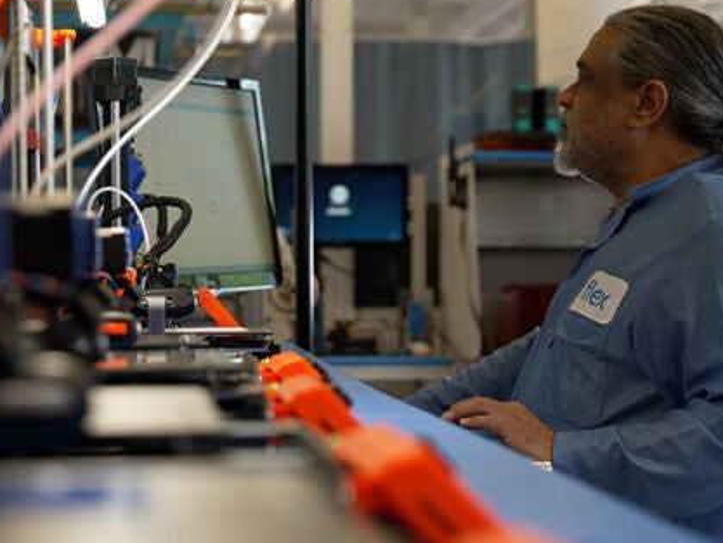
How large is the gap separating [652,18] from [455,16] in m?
9.27

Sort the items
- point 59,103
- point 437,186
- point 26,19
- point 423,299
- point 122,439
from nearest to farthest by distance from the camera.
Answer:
point 122,439
point 26,19
point 59,103
point 423,299
point 437,186

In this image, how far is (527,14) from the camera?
727 centimetres

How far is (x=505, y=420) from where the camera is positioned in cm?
162

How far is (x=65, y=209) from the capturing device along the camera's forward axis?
3.14 ft

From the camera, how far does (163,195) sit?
256 centimetres

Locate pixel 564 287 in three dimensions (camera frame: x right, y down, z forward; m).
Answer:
(0.34, 0.03, 2.13)

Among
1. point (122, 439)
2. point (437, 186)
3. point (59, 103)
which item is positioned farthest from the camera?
point (437, 186)

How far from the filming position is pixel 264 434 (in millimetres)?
739

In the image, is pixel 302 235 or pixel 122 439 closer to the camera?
pixel 122 439

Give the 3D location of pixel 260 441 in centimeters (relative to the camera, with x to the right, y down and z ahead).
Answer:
(-6, 10, 75)

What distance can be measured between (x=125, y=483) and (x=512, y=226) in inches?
172

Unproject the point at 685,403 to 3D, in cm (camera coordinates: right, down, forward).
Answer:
(45, 18, 176)

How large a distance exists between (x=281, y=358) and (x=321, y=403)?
16.3 inches

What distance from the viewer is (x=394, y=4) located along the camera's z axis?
435 inches

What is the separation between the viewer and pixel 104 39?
1.09m

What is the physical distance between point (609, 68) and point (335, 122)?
15.0ft

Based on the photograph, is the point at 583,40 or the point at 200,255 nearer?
the point at 200,255

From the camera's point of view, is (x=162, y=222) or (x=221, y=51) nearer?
(x=162, y=222)

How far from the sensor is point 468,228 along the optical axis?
4681mm

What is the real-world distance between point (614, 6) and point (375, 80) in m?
1.92

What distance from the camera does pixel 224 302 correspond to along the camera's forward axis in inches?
126

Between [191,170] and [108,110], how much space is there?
1.10ft
